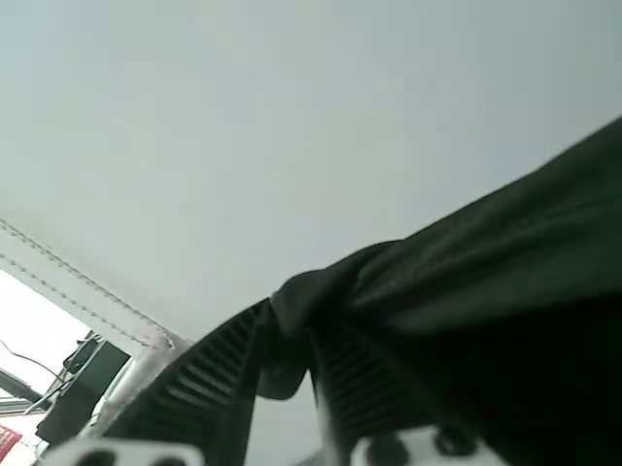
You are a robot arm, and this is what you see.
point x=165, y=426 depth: 82 mm.
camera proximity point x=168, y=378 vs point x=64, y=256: Point x=168, y=378.
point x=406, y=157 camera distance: 454 mm.
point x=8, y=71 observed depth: 464 mm.
